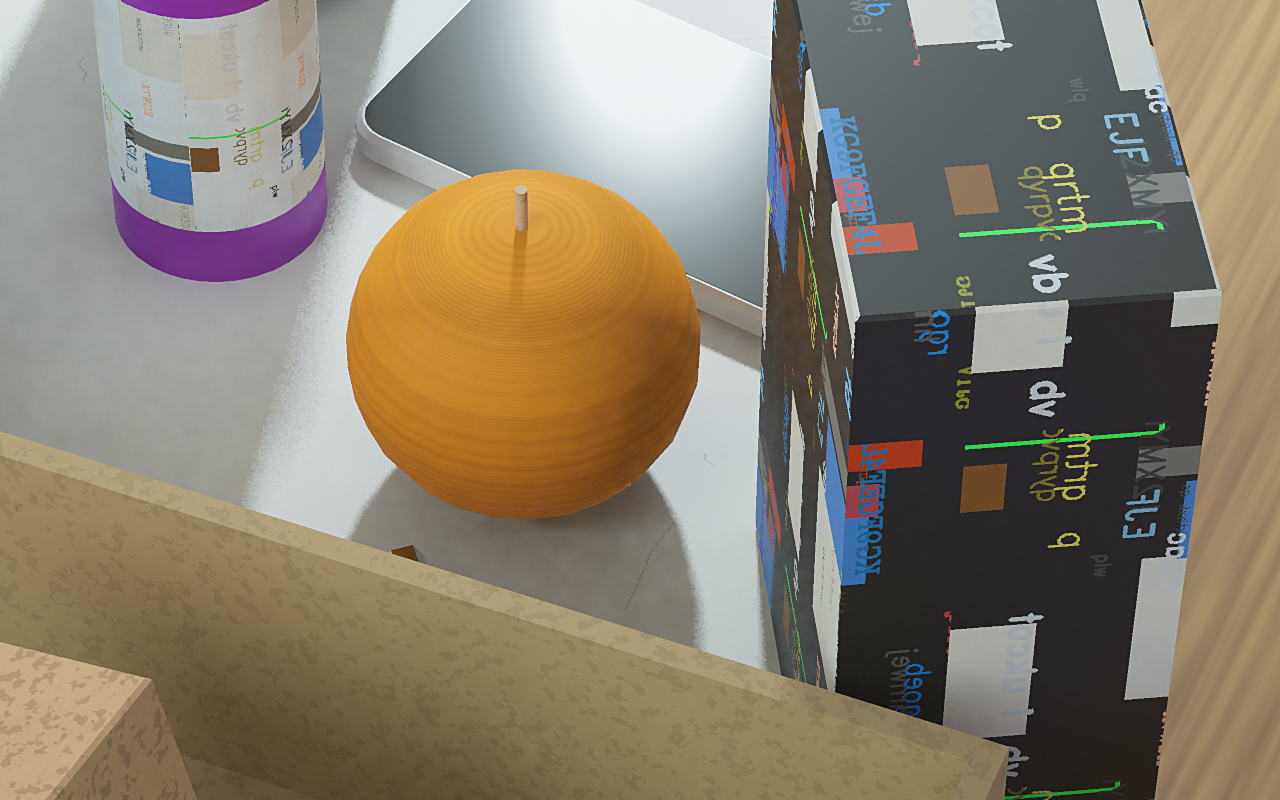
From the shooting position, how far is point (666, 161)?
102.2 centimetres

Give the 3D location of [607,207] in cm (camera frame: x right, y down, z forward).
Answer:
(-0.6, -3.8, 93.6)

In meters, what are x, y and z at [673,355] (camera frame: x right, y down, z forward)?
(0.007, -0.009, 0.930)

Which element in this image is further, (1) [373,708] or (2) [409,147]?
(2) [409,147]

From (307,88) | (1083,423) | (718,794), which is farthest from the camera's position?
(307,88)

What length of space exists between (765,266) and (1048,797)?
0.381 ft

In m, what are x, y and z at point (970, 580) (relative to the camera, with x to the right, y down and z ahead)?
(0.058, 0.031, 0.824)

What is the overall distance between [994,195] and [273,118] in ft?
0.759

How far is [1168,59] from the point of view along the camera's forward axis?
1.061 meters

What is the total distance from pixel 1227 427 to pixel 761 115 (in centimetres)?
12.7

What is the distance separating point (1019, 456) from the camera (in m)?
0.802

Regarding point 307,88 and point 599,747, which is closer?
point 599,747

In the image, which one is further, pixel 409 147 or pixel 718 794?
pixel 409 147

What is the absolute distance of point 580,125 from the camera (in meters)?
1.029

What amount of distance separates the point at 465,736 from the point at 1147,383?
0.516ft

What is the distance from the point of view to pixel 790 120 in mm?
844

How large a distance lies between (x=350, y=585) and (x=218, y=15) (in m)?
0.151

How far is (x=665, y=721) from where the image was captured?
0.847 meters

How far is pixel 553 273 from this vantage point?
91.9cm

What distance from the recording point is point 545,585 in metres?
0.948

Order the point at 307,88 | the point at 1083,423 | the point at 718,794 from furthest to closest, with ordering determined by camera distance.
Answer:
the point at 307,88
the point at 718,794
the point at 1083,423

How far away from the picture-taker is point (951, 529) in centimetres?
81.3

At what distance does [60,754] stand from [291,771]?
121 mm
